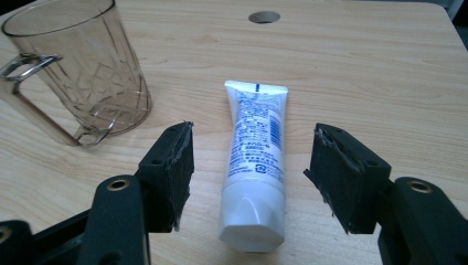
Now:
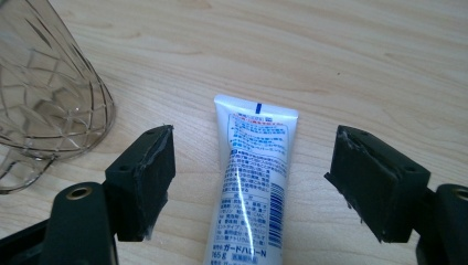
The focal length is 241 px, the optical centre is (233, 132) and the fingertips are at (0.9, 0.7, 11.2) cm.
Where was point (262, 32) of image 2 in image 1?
[256, 50]
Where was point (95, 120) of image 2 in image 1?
[139, 110]
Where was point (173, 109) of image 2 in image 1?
[194, 99]
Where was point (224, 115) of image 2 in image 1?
[232, 92]
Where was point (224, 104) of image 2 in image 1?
[232, 86]
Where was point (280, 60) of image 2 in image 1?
[271, 64]
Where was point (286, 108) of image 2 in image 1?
[278, 86]
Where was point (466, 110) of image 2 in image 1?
[416, 78]
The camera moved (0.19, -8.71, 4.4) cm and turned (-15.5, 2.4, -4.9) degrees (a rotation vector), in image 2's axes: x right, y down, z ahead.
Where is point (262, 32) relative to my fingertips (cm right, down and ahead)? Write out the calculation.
Match in image 1: (256, 50)
Lens distortion: small
Without the rotation = (256, 50) rotated by (15.5, -2.4, 4.9) degrees = (259, -29)
Parallax in y = -29 − 32 = -61 px
Pixels from centre = -29 − 132 = -161 px
Depth = (focal length × move down − pixels from centre × move ahead) ÷ parallax = (241 × (-8.71) − (-161) × 4.4) ÷ (-61) = (-2099.11 − (-708.4)) ÷ (-61) = -1390.71 ÷ (-61) = 22.8 cm
Right of the camera = (x − centre x) × depth ÷ focal length = (262 − 233) × 22.8 ÷ 241 = 2.7 cm
Down from the camera = (y − centre y) × depth ÷ focal length = (32 − 132) × 22.8 ÷ 241 = -9.5 cm
From the fingertips = (right, down, depth) − fingertips = (2.7, -9.5, 22.8) − (0.9, 0.7, 11.2) = (1.8, -10.2, 11.6) cm
Would the fingertips close on that exact spot? no
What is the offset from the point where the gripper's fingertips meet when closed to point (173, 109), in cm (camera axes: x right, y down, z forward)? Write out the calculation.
Match in image 1: (194, 99)
Lens distortion: small
Without the rotation = (194, 99) rotated by (15.5, -2.4, 4.9) degrees = (186, 24)
Parallax in y = 24 − 109 = -85 px
Pixels from centre = 24 − 132 = -108 px
Depth = (focal length × move down − pixels from centre × move ahead) ÷ parallax = (241 × (-8.71) − (-108) × 4.4) ÷ (-85) = (-2099.11 − (-475.2)) ÷ (-85) = -1623.91 ÷ (-85) = 19.1 cm
Right of the camera = (x − centre x) × depth ÷ focal length = (173 − 233) × 19.1 ÷ 241 = -4.8 cm
Down from the camera = (y − centre y) × depth ÷ focal length = (109 − 132) × 19.1 ÷ 241 = -1.8 cm
From the fingertips = (right, down, depth) − fingertips = (-4.8, -1.8, 19.1) − (0.9, 0.7, 11.2) = (-5.7, -2.5, 7.9) cm
Would the fingertips close on that exact spot? no
